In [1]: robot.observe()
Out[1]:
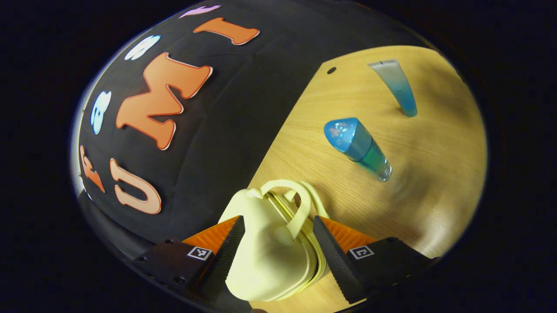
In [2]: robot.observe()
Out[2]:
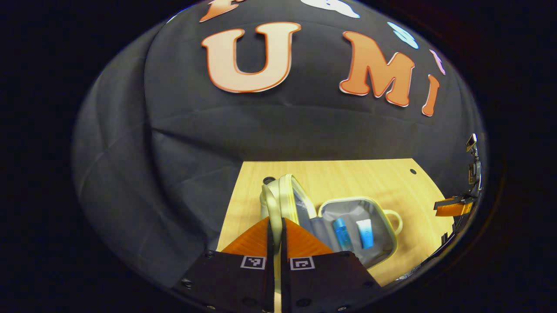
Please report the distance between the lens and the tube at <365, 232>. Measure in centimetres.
32.6 cm

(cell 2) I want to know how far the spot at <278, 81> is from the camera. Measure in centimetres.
37.8 cm

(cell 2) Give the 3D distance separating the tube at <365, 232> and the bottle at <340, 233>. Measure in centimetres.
9.7 cm

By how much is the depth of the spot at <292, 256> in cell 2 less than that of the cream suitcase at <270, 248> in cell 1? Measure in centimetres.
8.5 cm

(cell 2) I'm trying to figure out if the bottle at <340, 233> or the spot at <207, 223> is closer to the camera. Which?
The bottle at <340, 233>

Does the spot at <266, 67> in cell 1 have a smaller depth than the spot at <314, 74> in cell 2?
No

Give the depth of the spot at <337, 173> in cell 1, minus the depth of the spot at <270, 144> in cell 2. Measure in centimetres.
-27.0 cm

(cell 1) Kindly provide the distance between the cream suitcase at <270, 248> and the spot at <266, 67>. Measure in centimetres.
67.4 cm

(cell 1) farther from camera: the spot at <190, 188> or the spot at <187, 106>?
The spot at <190, 188>

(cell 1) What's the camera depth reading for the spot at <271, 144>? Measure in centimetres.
62.9 cm

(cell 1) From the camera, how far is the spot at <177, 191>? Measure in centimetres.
53.2 cm

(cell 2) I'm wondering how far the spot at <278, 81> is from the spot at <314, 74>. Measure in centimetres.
11.9 cm

